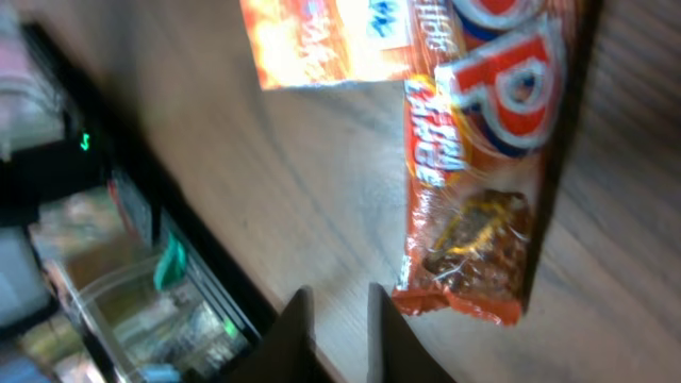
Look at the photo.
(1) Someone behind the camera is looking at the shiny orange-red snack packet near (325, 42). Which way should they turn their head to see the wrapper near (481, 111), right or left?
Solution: Right
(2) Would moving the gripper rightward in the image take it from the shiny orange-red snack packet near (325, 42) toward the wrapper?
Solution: Yes
